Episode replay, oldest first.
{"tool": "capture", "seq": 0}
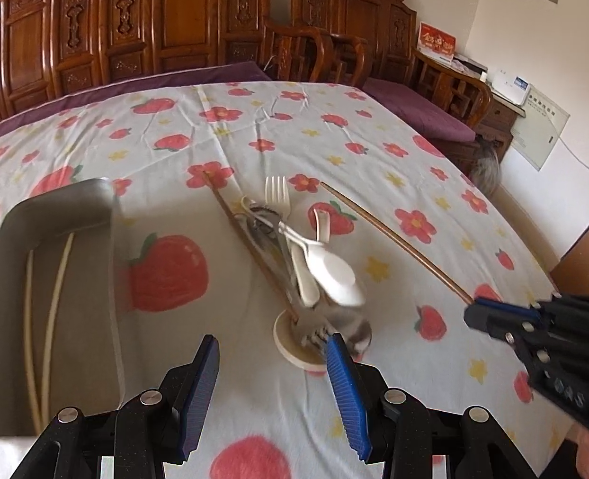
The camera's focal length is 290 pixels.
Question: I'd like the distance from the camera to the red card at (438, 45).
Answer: 1253 mm

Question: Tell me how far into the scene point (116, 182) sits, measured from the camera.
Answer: 290 mm

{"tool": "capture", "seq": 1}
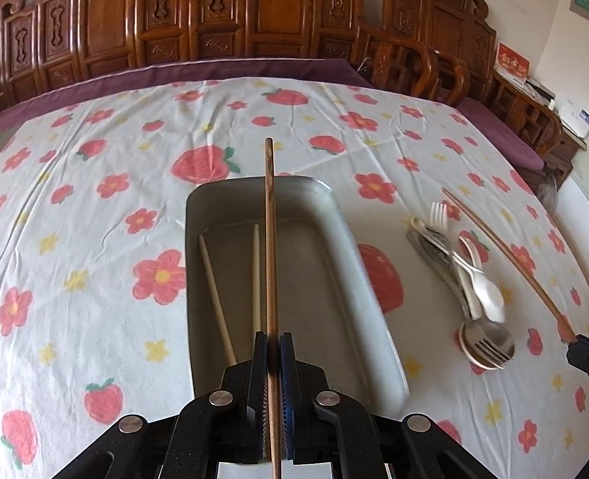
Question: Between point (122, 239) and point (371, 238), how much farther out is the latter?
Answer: 43 mm

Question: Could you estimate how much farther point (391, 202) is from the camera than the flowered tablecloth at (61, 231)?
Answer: 90 mm

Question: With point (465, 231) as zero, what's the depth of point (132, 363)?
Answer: -149 mm

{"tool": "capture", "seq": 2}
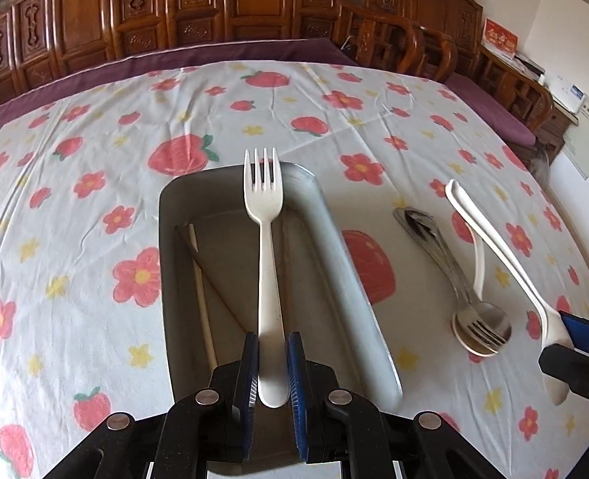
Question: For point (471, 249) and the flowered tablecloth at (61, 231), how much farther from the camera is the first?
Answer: 55 mm

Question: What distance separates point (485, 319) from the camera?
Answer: 215 mm

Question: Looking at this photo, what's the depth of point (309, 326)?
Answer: 212 mm

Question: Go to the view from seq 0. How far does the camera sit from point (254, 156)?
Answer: 358 mm

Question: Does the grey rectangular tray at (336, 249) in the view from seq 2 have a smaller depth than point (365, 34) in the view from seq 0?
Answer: yes

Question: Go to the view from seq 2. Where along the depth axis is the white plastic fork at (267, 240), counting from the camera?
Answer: 166 mm

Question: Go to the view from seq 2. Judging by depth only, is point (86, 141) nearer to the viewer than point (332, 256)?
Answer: no

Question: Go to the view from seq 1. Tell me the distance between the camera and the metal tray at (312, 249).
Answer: 269 mm

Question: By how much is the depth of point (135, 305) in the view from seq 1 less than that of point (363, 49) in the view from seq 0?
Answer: 477 mm

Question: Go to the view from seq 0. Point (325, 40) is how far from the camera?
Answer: 641 mm

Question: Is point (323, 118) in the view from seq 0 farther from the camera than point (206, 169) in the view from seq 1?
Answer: yes

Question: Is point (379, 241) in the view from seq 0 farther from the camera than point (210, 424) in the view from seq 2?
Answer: yes

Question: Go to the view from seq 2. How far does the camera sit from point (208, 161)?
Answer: 307 mm

